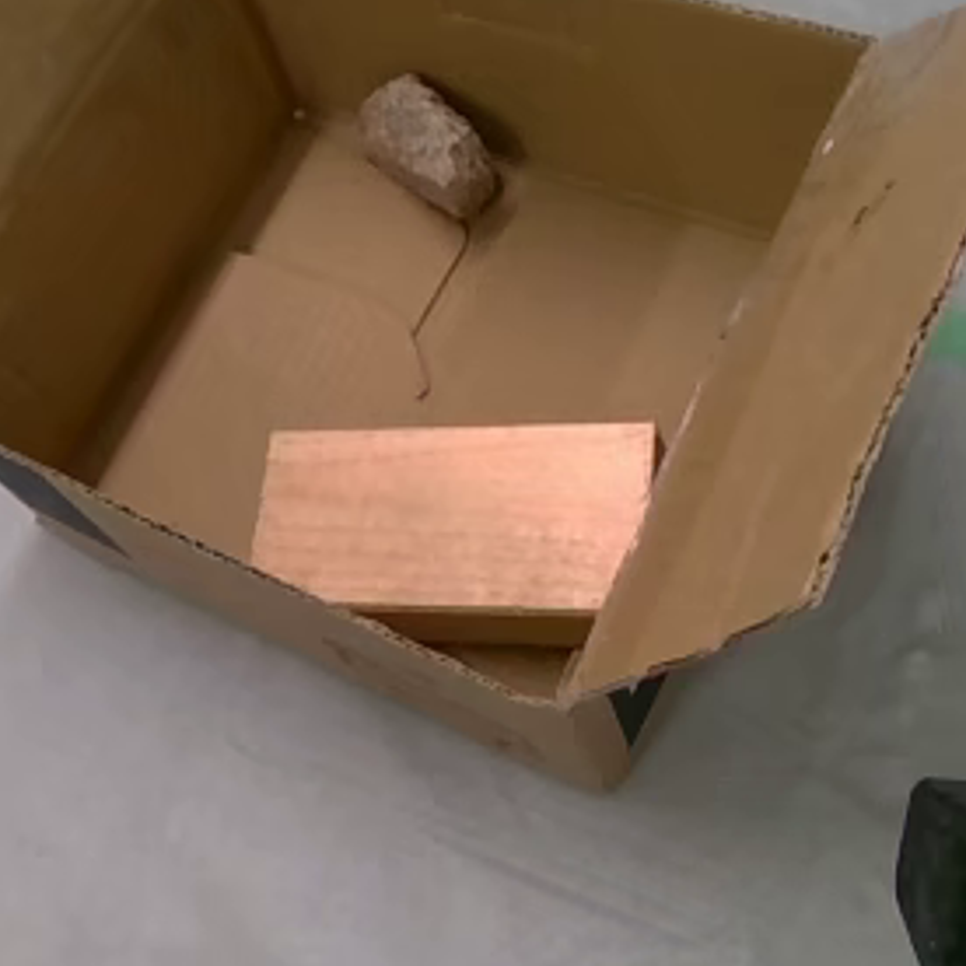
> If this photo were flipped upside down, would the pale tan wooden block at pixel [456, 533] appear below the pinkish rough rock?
No.
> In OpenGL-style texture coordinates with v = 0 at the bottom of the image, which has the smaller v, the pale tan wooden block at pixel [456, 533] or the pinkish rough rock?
The pale tan wooden block.
